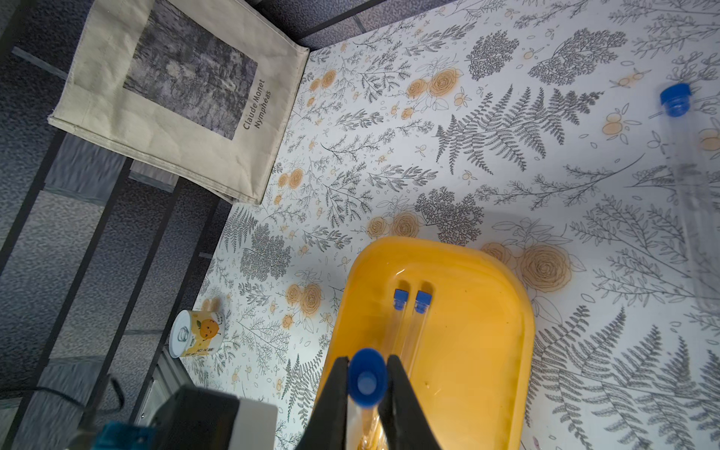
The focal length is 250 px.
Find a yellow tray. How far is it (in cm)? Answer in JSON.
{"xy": [471, 369], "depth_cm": 23.1}
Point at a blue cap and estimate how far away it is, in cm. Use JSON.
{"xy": [366, 369], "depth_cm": 8.6}
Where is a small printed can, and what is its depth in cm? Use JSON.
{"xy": [198, 327], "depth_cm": 44.6}
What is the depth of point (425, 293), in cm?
26.3
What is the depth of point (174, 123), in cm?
44.9
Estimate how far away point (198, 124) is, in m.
0.47
